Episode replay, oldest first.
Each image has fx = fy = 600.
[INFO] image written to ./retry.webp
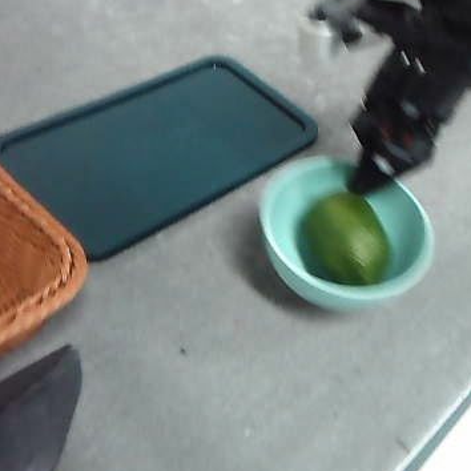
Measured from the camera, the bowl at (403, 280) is 43 centimetres away.
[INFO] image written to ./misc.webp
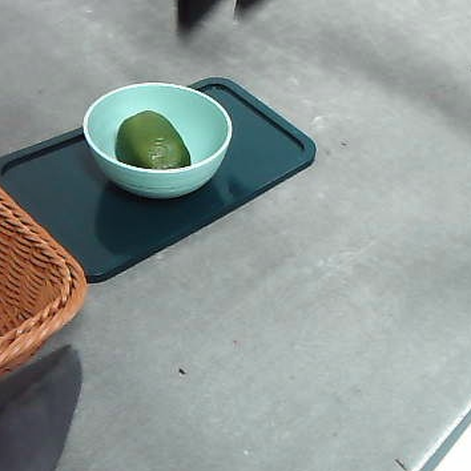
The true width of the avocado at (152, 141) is 6 centimetres.
